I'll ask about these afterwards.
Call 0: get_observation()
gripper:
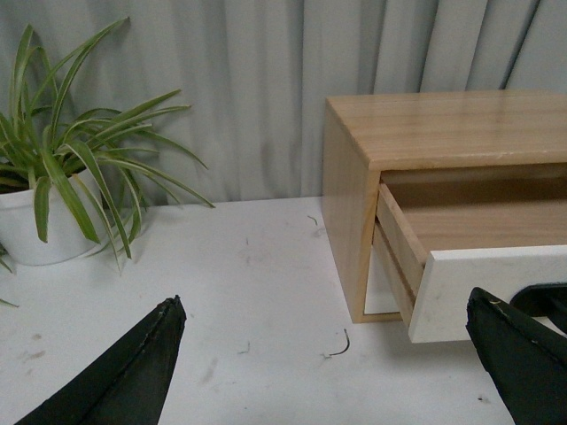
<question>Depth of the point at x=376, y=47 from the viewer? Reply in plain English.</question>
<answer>Seen from the camera, the point at x=376, y=47 lies at a depth of 0.55 m.</answer>
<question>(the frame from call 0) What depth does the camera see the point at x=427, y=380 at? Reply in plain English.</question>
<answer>The photo places the point at x=427, y=380 at a depth of 0.36 m.</answer>
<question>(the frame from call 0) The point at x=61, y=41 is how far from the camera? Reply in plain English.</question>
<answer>The scene depth at the point at x=61, y=41 is 0.52 m.</answer>
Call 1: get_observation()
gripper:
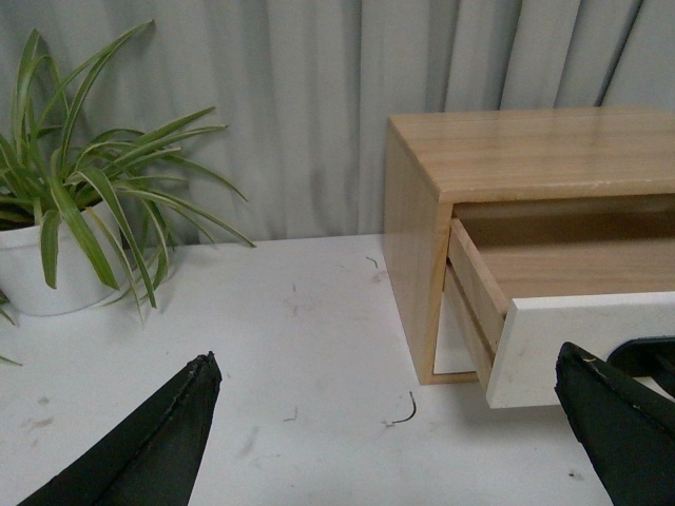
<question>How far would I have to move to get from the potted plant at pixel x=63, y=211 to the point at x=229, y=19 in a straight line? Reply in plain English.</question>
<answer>The straight-line distance between the potted plant at pixel x=63, y=211 and the point at x=229, y=19 is 0.31 m.</answer>
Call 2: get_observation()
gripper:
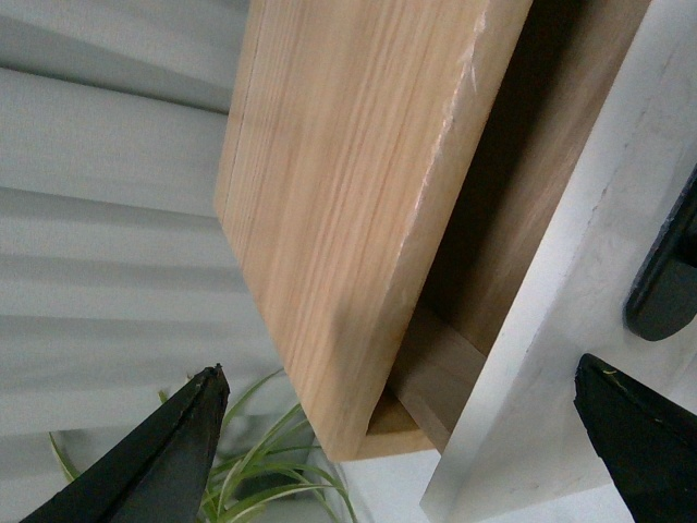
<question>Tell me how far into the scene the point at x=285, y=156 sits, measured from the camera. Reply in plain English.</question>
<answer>In camera coordinates, the point at x=285, y=156 has a depth of 0.20 m.</answer>
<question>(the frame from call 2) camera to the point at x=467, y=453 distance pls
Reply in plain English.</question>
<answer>Relative to the camera, the point at x=467, y=453 sits at a depth of 0.10 m.</answer>
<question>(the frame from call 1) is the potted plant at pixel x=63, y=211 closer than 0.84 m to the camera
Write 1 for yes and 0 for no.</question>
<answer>1</answer>
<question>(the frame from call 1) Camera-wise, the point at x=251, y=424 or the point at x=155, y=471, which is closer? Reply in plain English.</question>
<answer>The point at x=251, y=424 and the point at x=155, y=471 differ in depth, and the closer of them is the point at x=155, y=471.</answer>
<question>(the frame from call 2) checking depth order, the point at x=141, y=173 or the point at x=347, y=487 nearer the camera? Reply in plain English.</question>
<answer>Comparing the point at x=141, y=173 and the point at x=347, y=487, the smaller distance from the camera belongs to the point at x=141, y=173.</answer>
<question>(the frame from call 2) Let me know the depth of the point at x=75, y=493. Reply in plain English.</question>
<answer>The point at x=75, y=493 is at a depth of 0.06 m.</answer>
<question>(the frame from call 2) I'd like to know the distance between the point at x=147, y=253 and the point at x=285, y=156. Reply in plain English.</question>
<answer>The direct distance between the point at x=147, y=253 and the point at x=285, y=156 works out to 0.26 m.</answer>
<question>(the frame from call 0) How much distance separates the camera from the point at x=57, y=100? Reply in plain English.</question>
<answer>The point at x=57, y=100 lies at roughly 0.53 m from the camera.</answer>
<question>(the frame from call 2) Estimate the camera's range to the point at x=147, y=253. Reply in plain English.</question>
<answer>The z-distance from the camera to the point at x=147, y=253 is 0.41 m.</answer>
